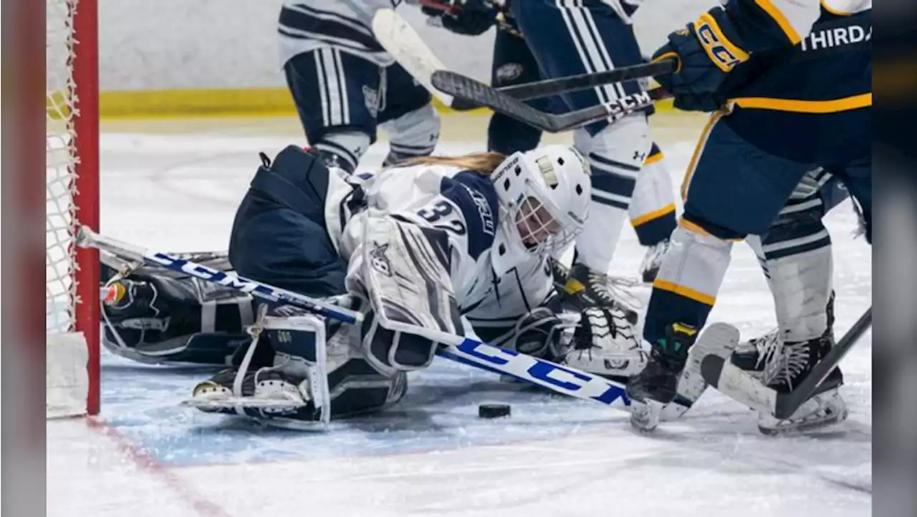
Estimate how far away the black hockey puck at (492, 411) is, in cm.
1204.1
